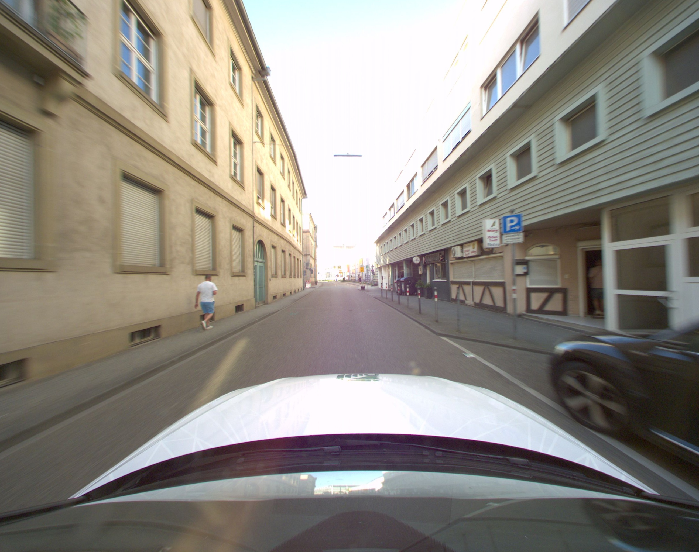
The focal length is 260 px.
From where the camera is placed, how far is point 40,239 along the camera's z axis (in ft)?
13.9

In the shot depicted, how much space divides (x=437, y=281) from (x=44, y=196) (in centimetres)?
1542

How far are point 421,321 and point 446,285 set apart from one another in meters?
6.43

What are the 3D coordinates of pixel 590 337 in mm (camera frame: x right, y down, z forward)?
(2471, 655, 2734)

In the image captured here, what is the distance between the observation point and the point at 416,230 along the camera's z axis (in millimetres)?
18659

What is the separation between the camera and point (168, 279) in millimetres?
7121

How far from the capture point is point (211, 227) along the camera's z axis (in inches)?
389

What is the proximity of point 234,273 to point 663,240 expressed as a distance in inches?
505

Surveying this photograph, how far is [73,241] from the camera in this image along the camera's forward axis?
184 inches

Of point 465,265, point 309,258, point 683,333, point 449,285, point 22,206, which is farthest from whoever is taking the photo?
point 309,258

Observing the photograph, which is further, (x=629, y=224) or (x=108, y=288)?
(x=629, y=224)

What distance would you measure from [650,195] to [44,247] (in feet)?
35.7

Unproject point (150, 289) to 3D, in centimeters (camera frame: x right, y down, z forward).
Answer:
(-504, 37, 648)

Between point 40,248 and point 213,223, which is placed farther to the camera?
point 213,223

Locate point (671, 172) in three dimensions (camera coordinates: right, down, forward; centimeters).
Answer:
(541, -171, 447)

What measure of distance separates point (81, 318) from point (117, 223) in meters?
2.01

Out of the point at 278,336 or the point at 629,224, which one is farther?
the point at 629,224

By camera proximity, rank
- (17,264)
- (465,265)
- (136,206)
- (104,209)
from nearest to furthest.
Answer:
(17,264) → (104,209) → (136,206) → (465,265)

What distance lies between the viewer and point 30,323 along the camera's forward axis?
402cm

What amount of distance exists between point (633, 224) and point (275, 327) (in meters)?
20.0

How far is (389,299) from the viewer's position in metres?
17.3

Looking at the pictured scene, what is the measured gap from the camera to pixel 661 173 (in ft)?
15.1

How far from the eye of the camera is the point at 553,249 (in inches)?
339
